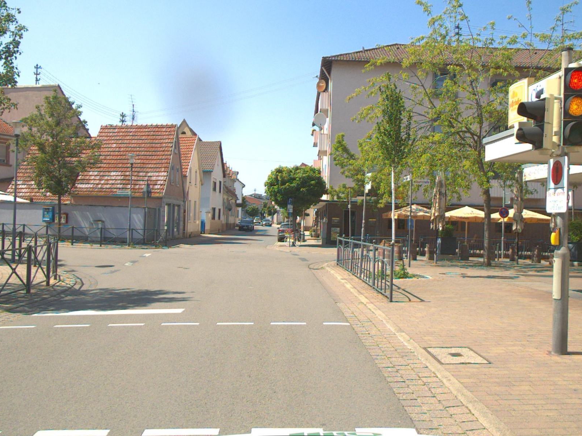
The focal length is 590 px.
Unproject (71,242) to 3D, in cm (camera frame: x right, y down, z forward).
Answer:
(-1228, 130, 3315)

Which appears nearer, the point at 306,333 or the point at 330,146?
the point at 306,333

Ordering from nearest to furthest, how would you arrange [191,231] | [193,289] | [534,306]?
1. [534,306]
2. [193,289]
3. [191,231]

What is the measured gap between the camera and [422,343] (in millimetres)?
7068

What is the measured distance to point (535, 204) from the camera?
40182 millimetres

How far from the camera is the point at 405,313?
30.2 feet

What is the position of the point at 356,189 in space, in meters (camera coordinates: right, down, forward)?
(3.83, -1.56, 34.19)

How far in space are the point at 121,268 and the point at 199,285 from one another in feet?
21.5

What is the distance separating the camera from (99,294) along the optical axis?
40.7ft

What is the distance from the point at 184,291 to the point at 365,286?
3961mm

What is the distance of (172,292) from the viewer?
1262 centimetres

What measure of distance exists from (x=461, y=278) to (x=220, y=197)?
50.9m

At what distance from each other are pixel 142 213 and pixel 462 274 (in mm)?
22015

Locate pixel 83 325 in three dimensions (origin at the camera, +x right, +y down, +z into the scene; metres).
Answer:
(-2.92, 1.44, 8.34)

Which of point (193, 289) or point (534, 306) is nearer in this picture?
point (534, 306)

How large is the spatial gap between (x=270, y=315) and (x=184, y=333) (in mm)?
1820

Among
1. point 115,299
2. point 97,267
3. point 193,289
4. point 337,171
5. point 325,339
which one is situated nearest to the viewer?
point 325,339

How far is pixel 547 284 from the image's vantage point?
13230 millimetres

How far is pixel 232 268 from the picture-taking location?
751 inches

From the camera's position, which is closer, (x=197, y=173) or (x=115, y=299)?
(x=115, y=299)

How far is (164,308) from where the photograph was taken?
10013 millimetres

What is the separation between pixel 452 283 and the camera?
13.4 metres

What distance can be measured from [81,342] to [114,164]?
34546mm
